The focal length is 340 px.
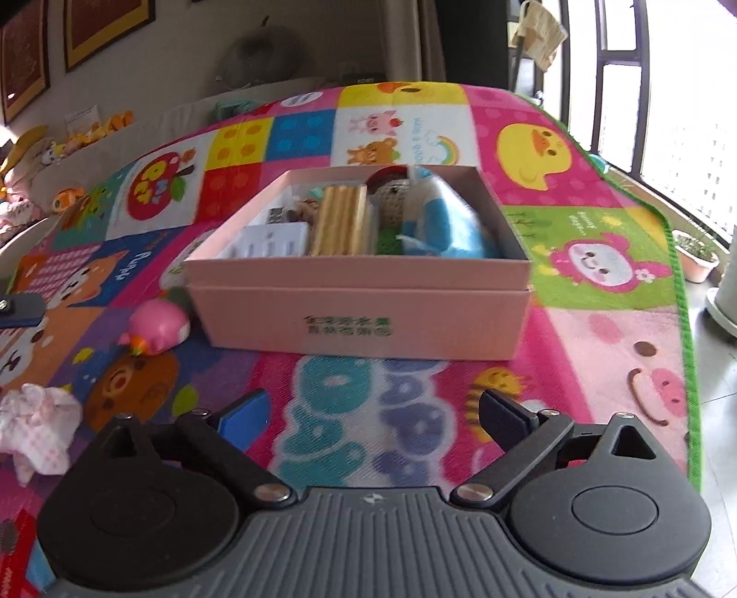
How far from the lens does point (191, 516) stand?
0.046 metres

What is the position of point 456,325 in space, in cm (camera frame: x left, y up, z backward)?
(-4.5, -0.8, -18.3)

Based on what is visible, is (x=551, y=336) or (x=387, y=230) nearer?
(x=551, y=336)

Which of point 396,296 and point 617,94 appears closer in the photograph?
point 396,296

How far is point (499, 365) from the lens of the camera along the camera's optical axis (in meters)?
0.195

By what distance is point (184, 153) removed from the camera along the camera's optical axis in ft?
1.513

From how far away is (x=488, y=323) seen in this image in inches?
7.07

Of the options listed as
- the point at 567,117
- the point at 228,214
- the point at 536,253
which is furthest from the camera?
the point at 567,117

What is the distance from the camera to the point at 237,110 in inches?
35.21

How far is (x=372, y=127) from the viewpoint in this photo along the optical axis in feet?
1.436

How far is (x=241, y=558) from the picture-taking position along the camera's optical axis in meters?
0.040

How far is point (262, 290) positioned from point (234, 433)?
101 millimetres

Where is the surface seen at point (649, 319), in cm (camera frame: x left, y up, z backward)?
(-22.9, -0.7, -21.8)

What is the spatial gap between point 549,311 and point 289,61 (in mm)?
1261

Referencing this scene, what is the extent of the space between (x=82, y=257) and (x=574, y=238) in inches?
28.11

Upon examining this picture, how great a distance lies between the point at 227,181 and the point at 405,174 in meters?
0.299

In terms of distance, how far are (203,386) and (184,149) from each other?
1.539 feet

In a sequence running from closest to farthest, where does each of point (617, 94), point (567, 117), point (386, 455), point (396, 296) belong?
point (386, 455) < point (396, 296) < point (617, 94) < point (567, 117)

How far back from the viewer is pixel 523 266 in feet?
0.520

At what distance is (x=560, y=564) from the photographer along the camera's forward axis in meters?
0.036

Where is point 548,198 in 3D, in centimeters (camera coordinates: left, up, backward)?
(-22.7, 14.6, -38.8)

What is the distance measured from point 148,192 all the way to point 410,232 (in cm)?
48.0

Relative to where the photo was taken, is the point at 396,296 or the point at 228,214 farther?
the point at 228,214
